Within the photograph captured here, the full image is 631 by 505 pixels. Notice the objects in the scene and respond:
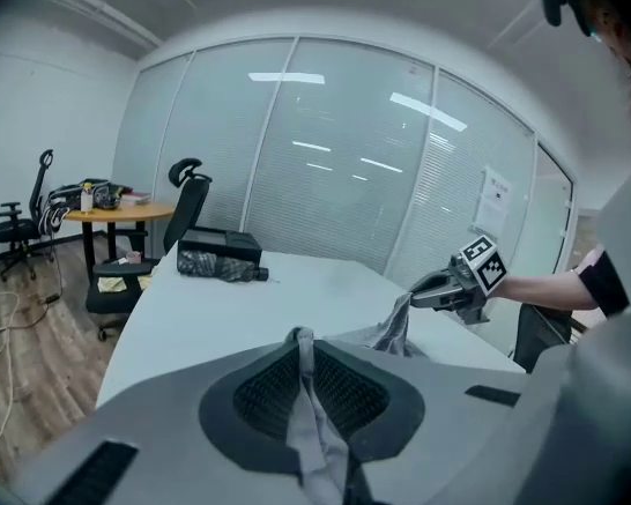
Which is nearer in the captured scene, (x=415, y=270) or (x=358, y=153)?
(x=358, y=153)

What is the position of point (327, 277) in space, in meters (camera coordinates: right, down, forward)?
(0.048, 0.100, 0.682)

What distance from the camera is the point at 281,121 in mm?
1035

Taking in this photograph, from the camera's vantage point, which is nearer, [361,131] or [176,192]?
[361,131]

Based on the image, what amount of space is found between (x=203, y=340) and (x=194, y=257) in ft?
0.779

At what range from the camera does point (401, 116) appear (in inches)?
37.44

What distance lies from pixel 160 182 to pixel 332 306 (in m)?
1.858

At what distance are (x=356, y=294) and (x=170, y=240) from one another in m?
0.973

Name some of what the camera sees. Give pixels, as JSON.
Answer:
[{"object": "pants", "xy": [396, 327]}]

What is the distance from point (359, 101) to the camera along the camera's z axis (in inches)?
37.68

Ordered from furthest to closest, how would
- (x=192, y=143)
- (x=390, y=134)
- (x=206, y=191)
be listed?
(x=192, y=143) → (x=390, y=134) → (x=206, y=191)

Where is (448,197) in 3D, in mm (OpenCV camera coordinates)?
(922, -382, 1031)

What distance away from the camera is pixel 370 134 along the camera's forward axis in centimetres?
100.6

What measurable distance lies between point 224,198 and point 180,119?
92.7 centimetres

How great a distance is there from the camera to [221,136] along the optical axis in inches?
42.92

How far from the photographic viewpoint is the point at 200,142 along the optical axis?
43.72 inches

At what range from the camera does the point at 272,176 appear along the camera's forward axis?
1127 mm

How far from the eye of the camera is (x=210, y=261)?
0.407 meters
